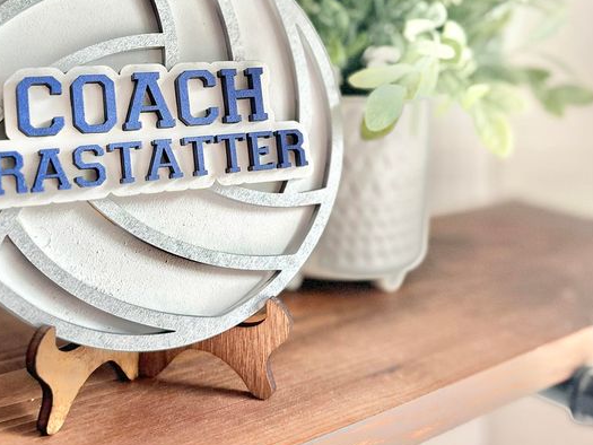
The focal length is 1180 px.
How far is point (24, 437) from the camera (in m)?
0.39
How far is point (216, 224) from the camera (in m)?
0.43
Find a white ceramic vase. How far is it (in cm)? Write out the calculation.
Pixel: (377, 203)
Endpoints: (359, 280), (409, 102)
Size in pixels = √((409 − 359)² + (280 − 102)²) = 185 px
Actual size ≈ 8.2 cm
Depth = focal length × actual size ÷ size in pixels = 1180 × 8.2 ÷ 185 = 52.3 cm
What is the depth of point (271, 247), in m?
0.44
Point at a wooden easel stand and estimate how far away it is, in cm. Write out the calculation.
Pixel: (147, 365)
Endpoints: (36, 378), (287, 338)
Size in pixels = √((287 − 36)² + (378 − 338)²) = 254 px
Actual size ≈ 9.1 cm
Depth = focal length × actual size ÷ size in pixels = 1180 × 9.1 ÷ 254 = 42.3 cm
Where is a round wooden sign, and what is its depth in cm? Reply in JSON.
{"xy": [130, 136], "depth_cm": 40.5}
